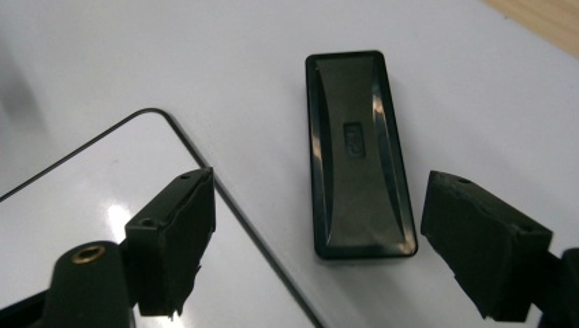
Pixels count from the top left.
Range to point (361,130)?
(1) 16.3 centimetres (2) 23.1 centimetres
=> 1
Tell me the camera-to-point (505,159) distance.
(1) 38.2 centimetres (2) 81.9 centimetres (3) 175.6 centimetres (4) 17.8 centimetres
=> 4
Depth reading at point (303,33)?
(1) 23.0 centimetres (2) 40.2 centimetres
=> 1
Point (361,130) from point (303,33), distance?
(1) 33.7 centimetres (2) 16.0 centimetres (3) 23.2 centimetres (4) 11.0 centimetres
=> 4
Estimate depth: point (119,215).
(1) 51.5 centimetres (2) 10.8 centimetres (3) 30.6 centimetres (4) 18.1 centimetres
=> 4
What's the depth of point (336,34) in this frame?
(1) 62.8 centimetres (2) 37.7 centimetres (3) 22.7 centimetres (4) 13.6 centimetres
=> 3
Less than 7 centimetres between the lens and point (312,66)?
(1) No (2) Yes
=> 1
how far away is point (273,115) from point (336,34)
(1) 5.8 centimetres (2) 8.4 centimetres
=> 2
